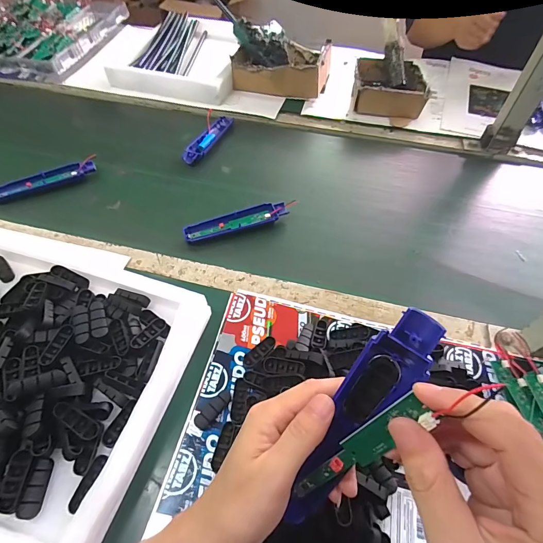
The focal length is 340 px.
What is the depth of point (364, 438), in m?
0.209
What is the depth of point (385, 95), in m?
0.756
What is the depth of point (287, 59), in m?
0.780
